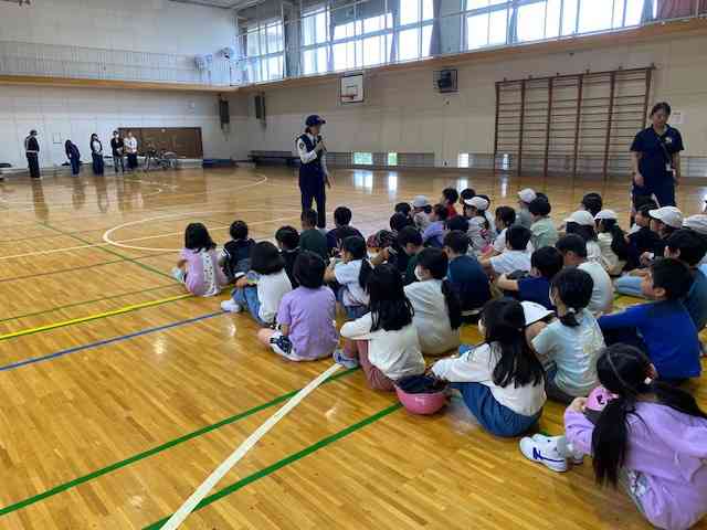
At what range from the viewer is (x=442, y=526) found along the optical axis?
1874 mm

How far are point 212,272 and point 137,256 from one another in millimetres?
2033

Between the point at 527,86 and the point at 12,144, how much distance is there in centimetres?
1691

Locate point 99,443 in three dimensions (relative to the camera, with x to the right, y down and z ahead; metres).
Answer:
(-1.19, 0.84, 2.44)

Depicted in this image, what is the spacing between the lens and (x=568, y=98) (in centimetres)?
1368

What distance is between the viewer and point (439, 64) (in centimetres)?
1557

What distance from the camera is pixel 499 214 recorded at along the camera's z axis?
4.57m

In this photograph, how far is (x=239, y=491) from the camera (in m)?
2.08

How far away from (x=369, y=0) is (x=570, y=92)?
787cm

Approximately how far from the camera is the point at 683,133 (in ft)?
39.7

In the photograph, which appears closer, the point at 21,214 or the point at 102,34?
the point at 21,214

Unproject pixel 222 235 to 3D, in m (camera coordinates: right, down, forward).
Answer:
(-1.81, -0.41, 7.21)

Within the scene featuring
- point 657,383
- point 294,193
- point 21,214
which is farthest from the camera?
point 294,193

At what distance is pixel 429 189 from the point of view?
475 inches

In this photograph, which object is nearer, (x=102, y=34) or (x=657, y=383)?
(x=657, y=383)

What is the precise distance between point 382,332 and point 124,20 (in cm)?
2166

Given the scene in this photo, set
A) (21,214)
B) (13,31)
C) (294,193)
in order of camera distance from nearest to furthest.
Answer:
1. (21,214)
2. (294,193)
3. (13,31)

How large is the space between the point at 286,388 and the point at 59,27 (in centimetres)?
2059

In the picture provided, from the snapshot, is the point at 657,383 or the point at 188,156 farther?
the point at 188,156

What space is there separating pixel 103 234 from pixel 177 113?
1606 cm

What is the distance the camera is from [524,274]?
3578 millimetres

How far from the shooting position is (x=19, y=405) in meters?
2.80

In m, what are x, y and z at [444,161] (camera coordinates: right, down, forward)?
(2.90, -3.29, 16.59)
